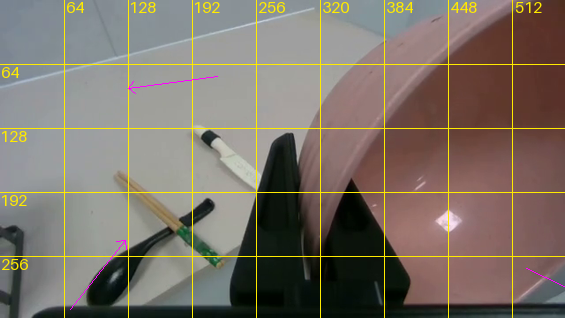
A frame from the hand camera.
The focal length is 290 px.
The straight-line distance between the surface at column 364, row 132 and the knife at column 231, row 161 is 38.8 cm.
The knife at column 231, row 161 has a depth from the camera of 44.4 cm.
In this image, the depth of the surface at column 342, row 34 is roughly 84.8 cm.
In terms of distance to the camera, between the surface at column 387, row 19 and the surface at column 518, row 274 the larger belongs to the surface at column 387, row 19.
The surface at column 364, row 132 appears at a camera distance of 6.7 cm.
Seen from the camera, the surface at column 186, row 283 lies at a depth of 31.9 cm.
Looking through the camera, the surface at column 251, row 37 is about 80.5 cm away.
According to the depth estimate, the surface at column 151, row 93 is 60.6 cm from the camera.
